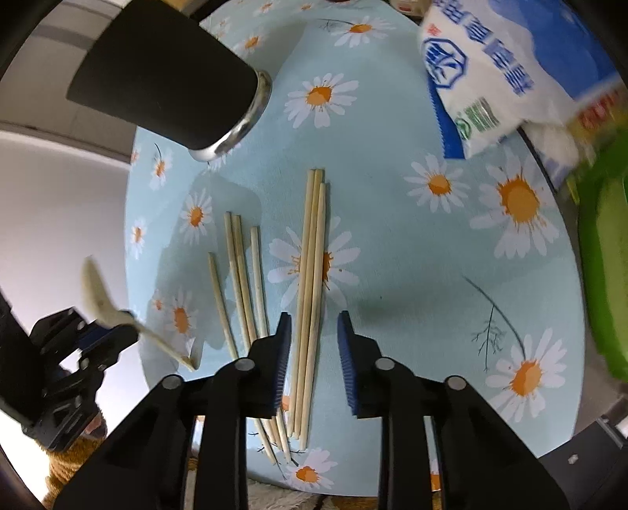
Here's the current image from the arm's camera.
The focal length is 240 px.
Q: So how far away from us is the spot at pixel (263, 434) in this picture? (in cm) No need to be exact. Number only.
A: 16
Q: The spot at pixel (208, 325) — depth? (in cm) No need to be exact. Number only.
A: 19
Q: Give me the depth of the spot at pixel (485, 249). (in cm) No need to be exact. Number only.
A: 11
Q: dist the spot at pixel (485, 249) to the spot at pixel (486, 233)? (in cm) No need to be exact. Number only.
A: 1
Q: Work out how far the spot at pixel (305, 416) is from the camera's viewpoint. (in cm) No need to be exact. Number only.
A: 15
